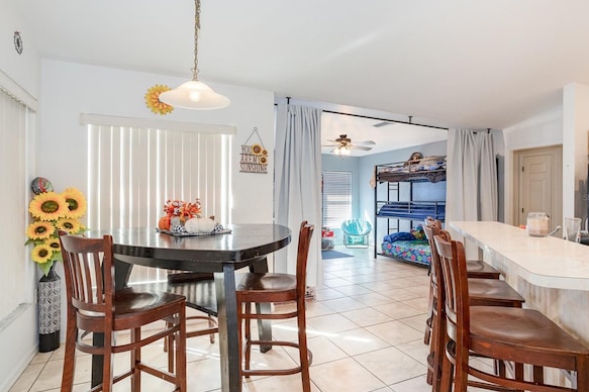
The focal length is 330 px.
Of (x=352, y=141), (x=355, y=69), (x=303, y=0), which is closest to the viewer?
(x=303, y=0)

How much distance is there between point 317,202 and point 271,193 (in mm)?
685

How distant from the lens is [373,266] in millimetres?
6071

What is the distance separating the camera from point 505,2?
6.69ft

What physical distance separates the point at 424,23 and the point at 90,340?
370cm

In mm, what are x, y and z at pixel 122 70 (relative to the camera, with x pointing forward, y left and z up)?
(3056, 1592, 1166)

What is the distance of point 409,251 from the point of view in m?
6.00

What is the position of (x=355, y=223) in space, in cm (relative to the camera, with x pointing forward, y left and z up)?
(858, -159, -73)

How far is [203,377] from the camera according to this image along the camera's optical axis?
7.44 feet

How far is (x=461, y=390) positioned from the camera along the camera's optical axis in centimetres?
118

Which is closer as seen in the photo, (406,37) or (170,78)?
(406,37)

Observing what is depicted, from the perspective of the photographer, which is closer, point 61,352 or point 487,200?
point 61,352

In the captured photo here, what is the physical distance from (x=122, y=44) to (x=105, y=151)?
967 millimetres

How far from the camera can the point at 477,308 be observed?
143cm

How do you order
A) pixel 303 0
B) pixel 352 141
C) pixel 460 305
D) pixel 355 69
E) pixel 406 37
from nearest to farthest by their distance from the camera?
pixel 460 305 → pixel 303 0 → pixel 406 37 → pixel 355 69 → pixel 352 141

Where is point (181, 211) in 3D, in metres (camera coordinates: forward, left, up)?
(2.19, 0.75, -0.10)

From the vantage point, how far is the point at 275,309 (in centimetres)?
384

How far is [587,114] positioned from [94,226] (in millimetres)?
5138

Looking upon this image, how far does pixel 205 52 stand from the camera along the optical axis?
2.70 m

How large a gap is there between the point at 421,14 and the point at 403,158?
5.94m

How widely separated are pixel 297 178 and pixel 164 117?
1.63m

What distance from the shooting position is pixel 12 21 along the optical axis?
2.13 metres
